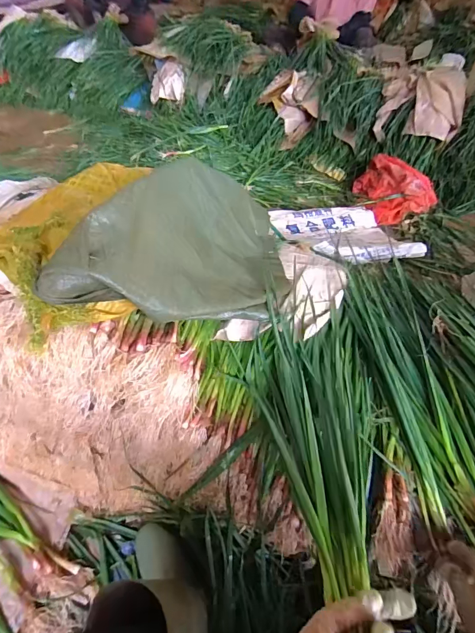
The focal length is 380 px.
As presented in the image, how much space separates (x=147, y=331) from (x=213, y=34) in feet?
7.193

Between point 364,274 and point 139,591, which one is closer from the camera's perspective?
point 139,591

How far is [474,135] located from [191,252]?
1.736 m

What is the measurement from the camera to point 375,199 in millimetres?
1743

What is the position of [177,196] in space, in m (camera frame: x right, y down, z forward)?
(-0.102, -0.206, 0.647)

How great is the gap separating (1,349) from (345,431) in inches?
22.13

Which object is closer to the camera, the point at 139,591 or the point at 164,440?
the point at 139,591

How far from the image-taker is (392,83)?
6.259 feet

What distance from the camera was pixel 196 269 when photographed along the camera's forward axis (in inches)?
24.64

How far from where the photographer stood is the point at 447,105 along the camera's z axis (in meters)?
1.725

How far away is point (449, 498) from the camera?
22.03 inches

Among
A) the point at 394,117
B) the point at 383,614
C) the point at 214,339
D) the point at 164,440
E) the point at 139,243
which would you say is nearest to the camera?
the point at 383,614

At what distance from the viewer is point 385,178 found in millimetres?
1744

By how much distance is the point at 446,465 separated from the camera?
0.571 metres

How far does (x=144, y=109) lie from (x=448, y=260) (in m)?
1.852

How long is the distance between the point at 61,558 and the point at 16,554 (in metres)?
0.092

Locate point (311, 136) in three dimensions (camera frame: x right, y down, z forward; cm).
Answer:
(39.1, -94.6, 197.7)

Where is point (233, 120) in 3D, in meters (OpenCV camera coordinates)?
(-0.020, -1.031, 1.984)

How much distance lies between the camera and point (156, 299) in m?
0.552

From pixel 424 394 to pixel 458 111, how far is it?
1.722 m

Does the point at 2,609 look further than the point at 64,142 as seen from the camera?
No

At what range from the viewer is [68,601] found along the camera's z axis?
670 mm

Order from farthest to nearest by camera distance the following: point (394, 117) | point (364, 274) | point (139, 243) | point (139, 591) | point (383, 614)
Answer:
point (394, 117) > point (364, 274) > point (139, 243) > point (139, 591) > point (383, 614)
